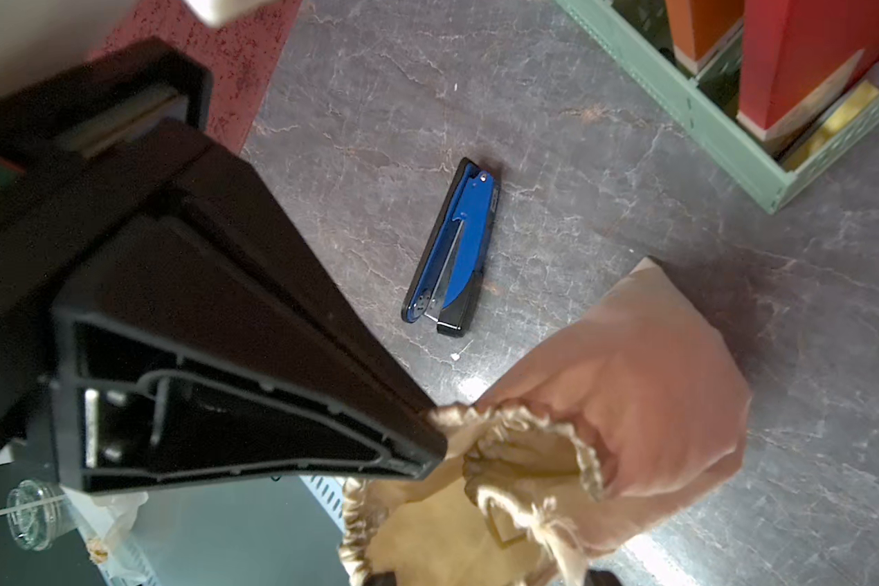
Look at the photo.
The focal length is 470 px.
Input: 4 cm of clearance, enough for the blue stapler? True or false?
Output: False
